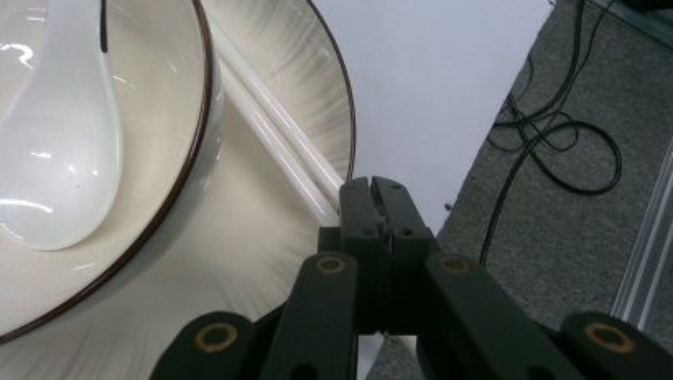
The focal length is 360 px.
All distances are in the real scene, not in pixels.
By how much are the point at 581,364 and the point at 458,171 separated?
0.389 ft

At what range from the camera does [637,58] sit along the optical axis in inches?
38.66

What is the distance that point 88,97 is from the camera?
10.8 centimetres

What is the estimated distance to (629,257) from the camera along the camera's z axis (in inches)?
34.56

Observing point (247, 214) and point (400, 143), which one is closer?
point (247, 214)

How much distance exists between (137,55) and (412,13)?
126mm

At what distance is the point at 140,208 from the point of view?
0.126 meters

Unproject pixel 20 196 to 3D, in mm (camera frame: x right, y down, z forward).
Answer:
(-102, 2, 116)

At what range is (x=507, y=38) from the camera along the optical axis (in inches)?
7.12

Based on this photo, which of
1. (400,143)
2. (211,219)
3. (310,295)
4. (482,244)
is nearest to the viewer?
(310,295)

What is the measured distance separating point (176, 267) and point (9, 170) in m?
0.061

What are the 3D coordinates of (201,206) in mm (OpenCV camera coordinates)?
(-53, 6, 141)

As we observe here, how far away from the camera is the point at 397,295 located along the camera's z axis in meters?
0.080

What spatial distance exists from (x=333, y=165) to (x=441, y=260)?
5.8cm

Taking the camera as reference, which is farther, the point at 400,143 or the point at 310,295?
the point at 400,143

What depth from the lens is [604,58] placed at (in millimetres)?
971

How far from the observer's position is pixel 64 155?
116mm

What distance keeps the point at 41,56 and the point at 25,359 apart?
9.7cm

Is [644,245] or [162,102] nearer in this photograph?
[162,102]

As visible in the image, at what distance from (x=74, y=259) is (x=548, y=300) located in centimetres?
95.4

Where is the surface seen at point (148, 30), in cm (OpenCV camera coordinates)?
(-6.2, -5.3, 11.8)

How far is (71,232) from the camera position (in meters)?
0.117

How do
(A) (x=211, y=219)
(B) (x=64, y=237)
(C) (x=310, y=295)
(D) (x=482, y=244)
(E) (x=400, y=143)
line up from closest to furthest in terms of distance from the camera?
(C) (x=310, y=295)
(B) (x=64, y=237)
(A) (x=211, y=219)
(E) (x=400, y=143)
(D) (x=482, y=244)
